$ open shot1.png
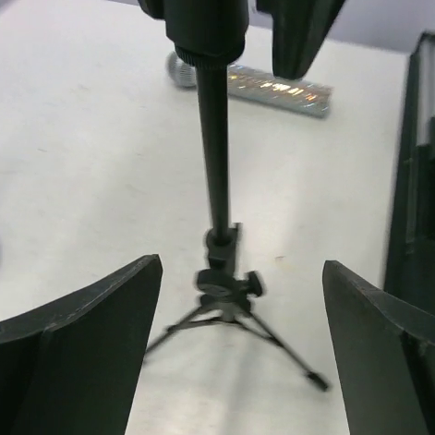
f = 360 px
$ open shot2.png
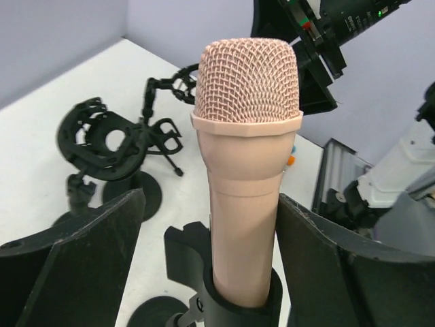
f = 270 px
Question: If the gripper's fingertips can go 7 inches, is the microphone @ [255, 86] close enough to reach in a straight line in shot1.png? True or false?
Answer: false

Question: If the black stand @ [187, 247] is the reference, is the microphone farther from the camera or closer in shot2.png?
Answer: closer

